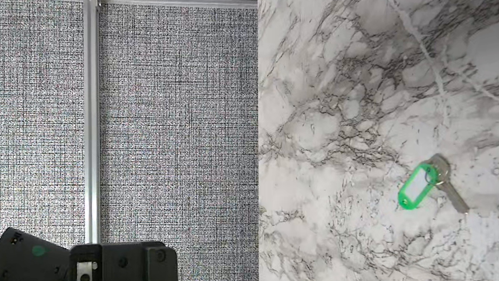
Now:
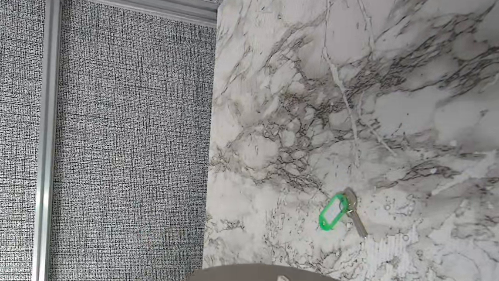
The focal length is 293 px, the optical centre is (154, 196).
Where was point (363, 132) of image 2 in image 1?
[452, 83]
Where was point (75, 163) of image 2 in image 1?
[120, 165]
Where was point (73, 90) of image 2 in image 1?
[114, 93]
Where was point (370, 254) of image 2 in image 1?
[476, 233]
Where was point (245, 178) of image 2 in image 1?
[301, 162]
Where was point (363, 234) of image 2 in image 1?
[463, 209]
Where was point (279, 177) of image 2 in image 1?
[342, 155]
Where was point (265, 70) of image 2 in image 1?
[316, 37]
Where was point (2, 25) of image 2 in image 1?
[45, 40]
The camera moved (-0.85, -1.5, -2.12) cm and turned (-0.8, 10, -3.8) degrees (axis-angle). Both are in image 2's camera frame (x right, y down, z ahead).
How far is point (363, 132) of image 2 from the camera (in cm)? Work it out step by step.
Match in image 1: (452, 83)
Lens distortion: small, but non-square pixels can throw off triangulation
Estimated depth ~ 31.1 cm
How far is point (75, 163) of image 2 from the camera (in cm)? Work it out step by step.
Match in image 1: (120, 165)
Lens distortion: small
Corrected for the turn = (120, 165) rotated by (0.8, -10, 3.8) degrees = (69, 156)
Parallax in y = 156 - 163 = -7 px, too small to triangulate
Estimated depth ~ 71.9 cm
